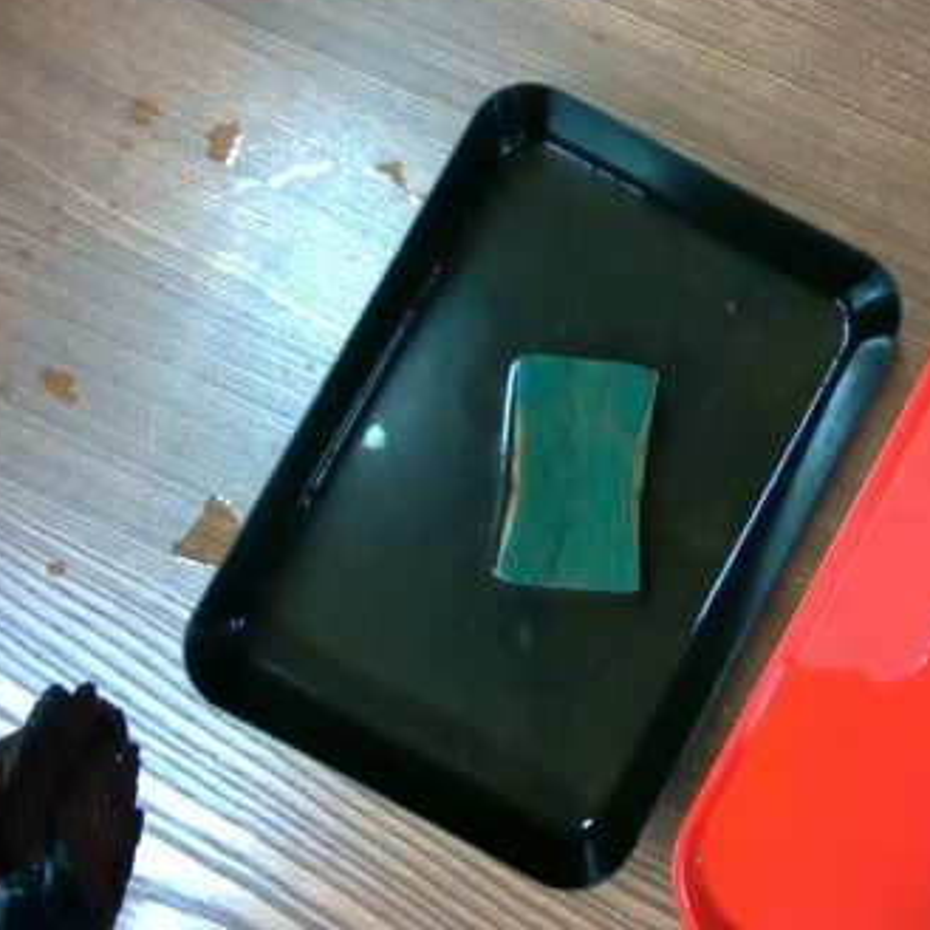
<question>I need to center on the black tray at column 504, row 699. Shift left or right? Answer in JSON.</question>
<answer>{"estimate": "left"}</answer>
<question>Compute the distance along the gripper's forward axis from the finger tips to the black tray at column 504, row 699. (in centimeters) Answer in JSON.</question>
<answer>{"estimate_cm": 22.0}</answer>
